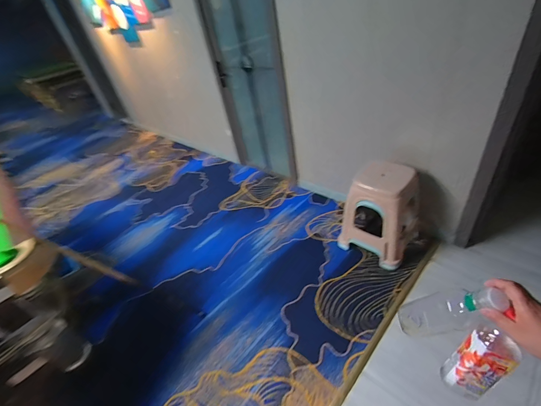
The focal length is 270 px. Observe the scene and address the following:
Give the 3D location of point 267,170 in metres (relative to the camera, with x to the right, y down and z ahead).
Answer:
(-0.027, -0.308, 2.614)

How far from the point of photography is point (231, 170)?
287.7 cm

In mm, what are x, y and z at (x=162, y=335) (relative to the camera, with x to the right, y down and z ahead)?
(-603, 739, 1529)

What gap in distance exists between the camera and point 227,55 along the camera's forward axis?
240.2 centimetres

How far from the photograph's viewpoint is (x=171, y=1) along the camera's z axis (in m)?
2.260

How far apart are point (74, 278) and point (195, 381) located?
983mm

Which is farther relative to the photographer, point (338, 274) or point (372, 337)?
point (338, 274)

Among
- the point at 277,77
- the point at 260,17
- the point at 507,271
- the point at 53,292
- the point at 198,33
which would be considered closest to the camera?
the point at 53,292

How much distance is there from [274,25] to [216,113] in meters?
1.146

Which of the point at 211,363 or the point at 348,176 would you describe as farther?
the point at 348,176

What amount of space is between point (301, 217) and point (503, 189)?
131.5 centimetres

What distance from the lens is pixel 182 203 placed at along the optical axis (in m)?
2.634

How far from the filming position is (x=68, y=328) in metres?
1.523

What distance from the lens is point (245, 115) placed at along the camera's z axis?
2.441 meters

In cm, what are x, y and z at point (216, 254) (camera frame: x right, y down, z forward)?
(-39.7, 38.4, 202.5)

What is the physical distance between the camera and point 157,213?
8.369ft

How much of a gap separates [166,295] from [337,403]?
3.494ft

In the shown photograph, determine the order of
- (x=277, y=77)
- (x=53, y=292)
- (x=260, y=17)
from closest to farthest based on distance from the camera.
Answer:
(x=53, y=292) < (x=260, y=17) < (x=277, y=77)

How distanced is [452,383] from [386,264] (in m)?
1.156

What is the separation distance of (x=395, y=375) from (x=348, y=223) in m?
0.796

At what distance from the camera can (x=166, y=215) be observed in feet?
8.264

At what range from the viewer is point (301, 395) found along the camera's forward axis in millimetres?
1227
